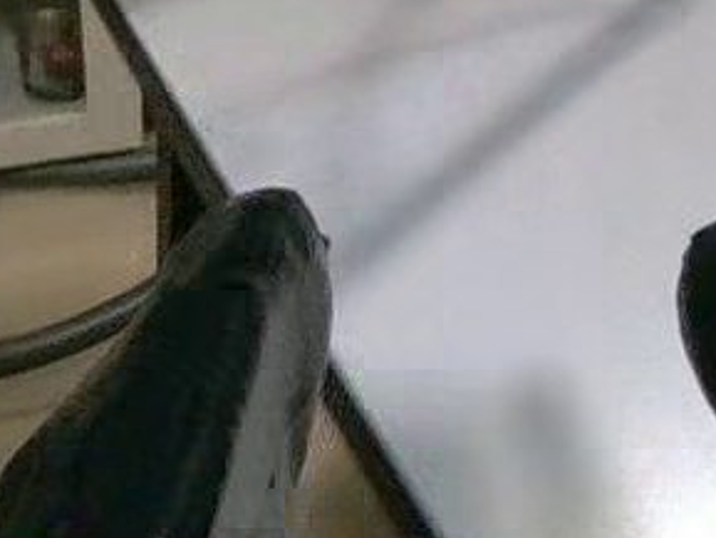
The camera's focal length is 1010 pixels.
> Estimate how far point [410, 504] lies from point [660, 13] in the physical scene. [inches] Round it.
About 8 inches apart.
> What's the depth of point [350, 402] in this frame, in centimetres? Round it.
Looks like 21 centimetres.
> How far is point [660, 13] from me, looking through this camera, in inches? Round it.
13 inches or so.
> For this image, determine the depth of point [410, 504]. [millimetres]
About 199 millimetres from the camera.
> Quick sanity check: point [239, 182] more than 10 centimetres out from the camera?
Yes
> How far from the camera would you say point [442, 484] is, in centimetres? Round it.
Looks like 20 centimetres.
